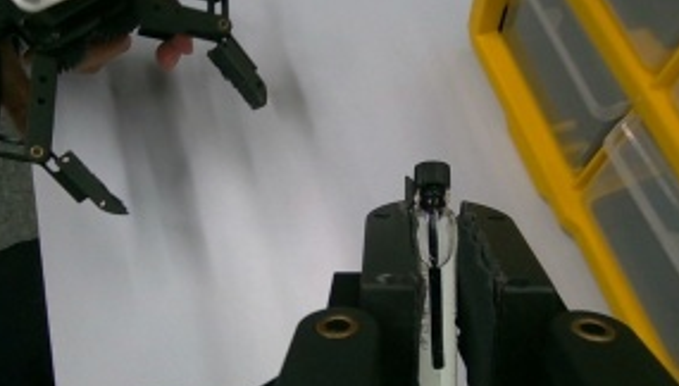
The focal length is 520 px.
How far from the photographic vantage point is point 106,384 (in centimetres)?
28.9

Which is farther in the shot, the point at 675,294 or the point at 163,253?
the point at 163,253

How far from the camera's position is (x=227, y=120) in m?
0.355

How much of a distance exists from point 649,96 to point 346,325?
193mm

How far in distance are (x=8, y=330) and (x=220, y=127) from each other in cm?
21.0

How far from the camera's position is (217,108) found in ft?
1.178

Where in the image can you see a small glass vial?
[432,277]

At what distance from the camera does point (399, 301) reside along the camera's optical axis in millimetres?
72

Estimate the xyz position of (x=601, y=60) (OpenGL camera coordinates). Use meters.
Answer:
(0.119, 0.060, -0.227)

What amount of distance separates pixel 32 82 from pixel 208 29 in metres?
0.086

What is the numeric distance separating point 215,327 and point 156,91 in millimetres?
170

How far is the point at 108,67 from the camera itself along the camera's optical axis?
1.237 ft

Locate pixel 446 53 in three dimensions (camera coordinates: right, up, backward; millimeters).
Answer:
(77, 99, -365)

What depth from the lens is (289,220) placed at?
32.2cm

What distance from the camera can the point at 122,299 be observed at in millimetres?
309

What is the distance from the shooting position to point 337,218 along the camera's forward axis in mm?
320

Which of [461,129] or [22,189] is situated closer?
[461,129]

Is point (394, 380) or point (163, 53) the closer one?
point (394, 380)
